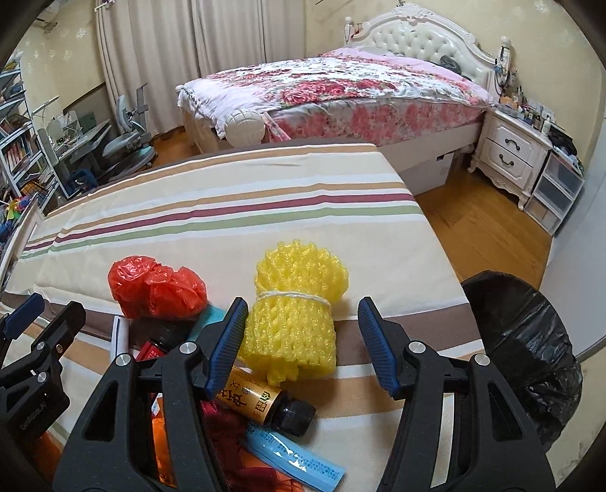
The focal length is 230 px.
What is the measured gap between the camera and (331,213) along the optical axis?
205 mm

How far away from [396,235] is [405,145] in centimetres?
84.2

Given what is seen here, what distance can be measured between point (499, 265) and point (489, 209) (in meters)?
0.465

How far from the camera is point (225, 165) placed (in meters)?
0.285

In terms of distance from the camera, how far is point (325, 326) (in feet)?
0.353

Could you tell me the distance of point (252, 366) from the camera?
0.101 metres

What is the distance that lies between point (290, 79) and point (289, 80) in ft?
0.101

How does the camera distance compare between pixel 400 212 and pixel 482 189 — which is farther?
pixel 482 189

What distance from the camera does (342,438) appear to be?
0.301 ft

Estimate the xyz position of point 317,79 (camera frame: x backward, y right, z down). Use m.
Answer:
(-0.672, 0.049, -0.580)

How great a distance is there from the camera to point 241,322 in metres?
0.101

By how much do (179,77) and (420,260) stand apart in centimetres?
286.3

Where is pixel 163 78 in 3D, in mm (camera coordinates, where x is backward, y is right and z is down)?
(-1700, -1525, -1795)

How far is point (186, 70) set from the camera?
1.790 metres

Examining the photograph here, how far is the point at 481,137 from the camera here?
3.759 ft

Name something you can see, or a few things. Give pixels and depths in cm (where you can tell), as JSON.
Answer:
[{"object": "yellow foam net", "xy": [295, 326]}, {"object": "brown bottle", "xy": [265, 401], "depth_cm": 9.3}, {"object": "blue tube", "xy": [295, 458]}, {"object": "crumpled red plastic bag", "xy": [155, 288], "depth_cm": 12.0}, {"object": "black bag", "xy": [530, 341]}]

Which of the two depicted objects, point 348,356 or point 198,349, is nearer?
point 198,349

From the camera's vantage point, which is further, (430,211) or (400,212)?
(430,211)
